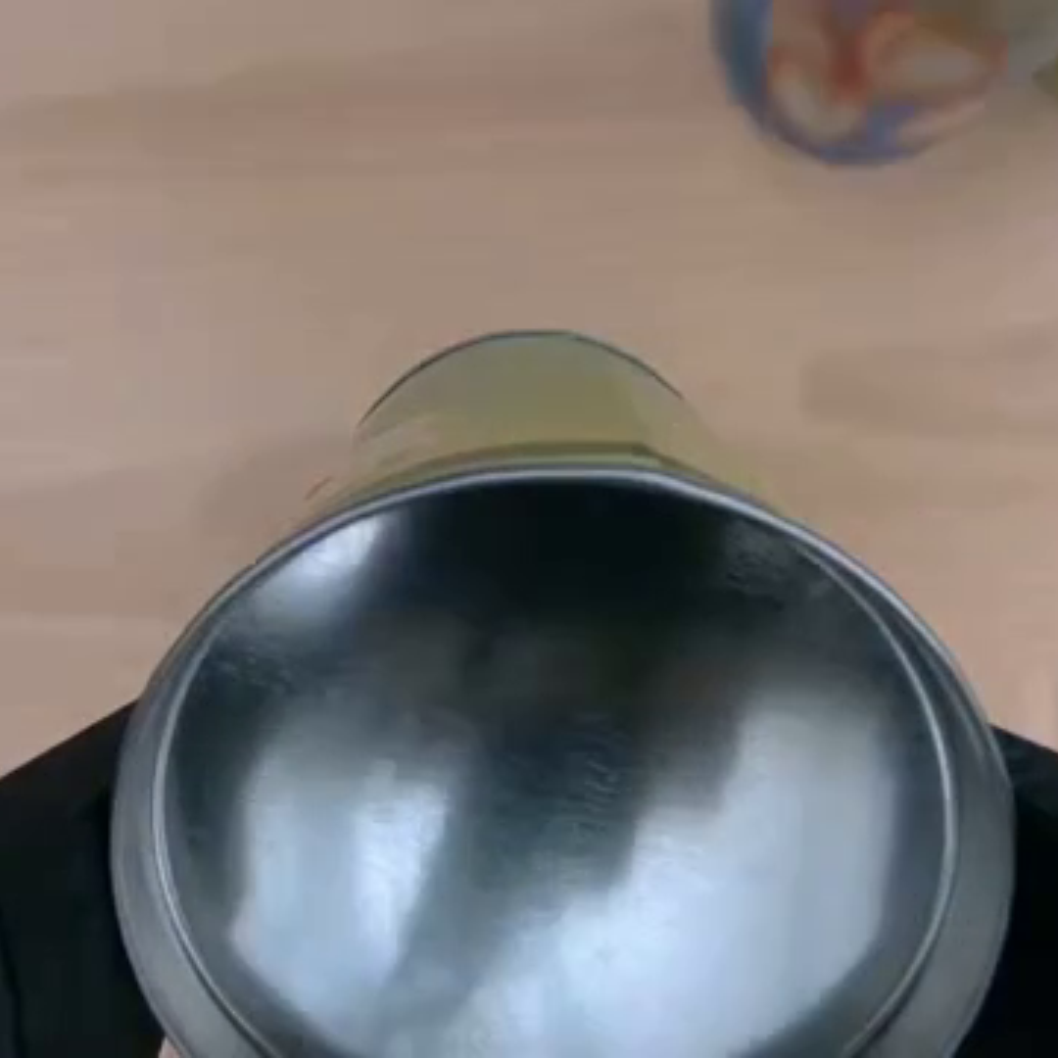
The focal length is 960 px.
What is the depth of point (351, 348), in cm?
22.1
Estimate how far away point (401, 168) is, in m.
0.221
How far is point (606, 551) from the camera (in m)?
0.067
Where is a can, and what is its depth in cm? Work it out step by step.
Position in the image: (551, 689)
Edges: (145, 695), (968, 695)
Size in the image = 968 - 145 = 823 px
Real size ~ 5.9 cm
Distance from the camera = focal length * real size / size in the image = 960 * 5.9 / 823 = 6.9 cm
